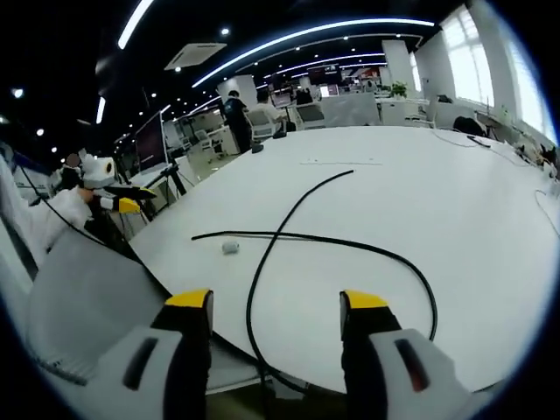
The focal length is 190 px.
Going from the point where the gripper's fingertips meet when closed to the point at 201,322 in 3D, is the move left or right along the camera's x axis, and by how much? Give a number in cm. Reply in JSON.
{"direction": "left", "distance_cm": 4.2}

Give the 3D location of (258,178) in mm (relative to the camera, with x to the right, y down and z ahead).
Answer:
(-75, -114, 648)

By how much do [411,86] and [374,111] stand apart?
4.54 m

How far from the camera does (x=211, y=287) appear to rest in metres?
0.29

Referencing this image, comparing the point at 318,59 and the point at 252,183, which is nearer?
the point at 252,183

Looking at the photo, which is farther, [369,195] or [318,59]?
[318,59]

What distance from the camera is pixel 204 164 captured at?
4.68m

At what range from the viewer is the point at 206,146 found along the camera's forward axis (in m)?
4.49

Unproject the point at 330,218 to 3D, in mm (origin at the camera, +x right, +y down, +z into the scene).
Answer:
(104, 15, 368)

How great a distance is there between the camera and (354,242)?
0.29 metres

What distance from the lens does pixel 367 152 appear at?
0.61 metres

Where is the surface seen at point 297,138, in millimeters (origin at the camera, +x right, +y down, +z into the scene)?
(102, -426, 1027)

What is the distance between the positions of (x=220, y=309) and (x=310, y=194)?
0.34 meters

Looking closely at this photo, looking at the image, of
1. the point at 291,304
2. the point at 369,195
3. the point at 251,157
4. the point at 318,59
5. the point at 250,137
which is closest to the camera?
the point at 291,304

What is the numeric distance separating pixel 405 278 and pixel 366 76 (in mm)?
7182

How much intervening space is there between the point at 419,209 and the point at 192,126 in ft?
21.24

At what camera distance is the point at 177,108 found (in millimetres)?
4791

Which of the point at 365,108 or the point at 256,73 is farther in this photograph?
the point at 256,73

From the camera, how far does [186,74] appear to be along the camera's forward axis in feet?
11.40

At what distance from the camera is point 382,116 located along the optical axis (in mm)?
2279

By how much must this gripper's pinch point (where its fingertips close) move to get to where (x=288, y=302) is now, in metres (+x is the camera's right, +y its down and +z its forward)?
(0.008, 0.068, 0.114)

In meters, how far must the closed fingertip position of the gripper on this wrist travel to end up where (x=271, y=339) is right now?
0.13

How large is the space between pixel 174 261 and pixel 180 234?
11.4 centimetres

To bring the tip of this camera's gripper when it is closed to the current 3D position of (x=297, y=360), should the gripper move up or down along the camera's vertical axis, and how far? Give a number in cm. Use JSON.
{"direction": "down", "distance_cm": 11.5}

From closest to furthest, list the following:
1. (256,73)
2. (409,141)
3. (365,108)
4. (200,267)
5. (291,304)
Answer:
(291,304)
(200,267)
(409,141)
(365,108)
(256,73)

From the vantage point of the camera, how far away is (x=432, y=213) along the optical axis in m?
0.28

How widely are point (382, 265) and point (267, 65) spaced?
23.268 feet
